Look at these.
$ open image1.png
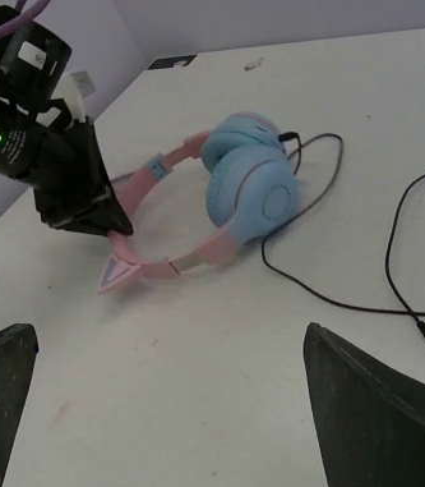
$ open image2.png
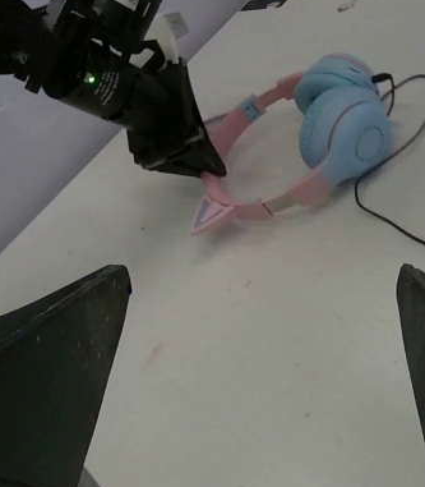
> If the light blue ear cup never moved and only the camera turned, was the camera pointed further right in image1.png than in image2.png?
yes
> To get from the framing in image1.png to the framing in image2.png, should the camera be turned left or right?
left
